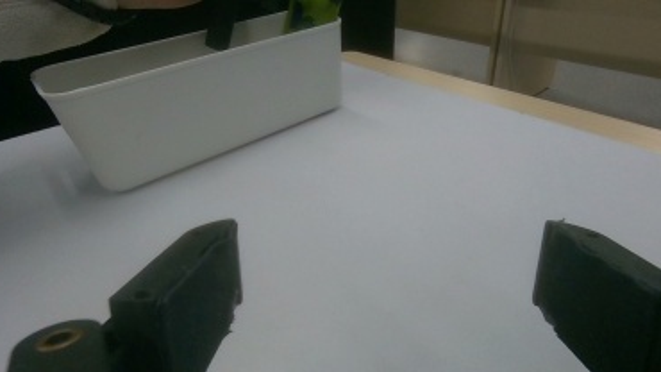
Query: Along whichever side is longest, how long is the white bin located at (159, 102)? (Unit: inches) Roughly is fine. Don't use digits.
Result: ten inches
